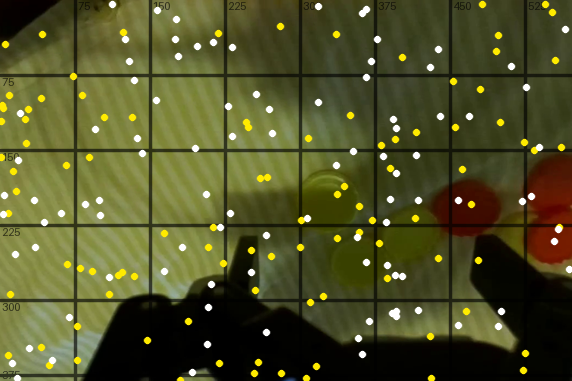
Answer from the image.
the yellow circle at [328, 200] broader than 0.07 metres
no
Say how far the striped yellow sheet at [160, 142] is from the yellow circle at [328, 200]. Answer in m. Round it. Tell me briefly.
Around 0.09 metres.
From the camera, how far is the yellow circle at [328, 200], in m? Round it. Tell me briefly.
Close to 0.20 metres.
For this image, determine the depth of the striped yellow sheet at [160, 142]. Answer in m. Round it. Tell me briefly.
Maybe 0.20 metres.
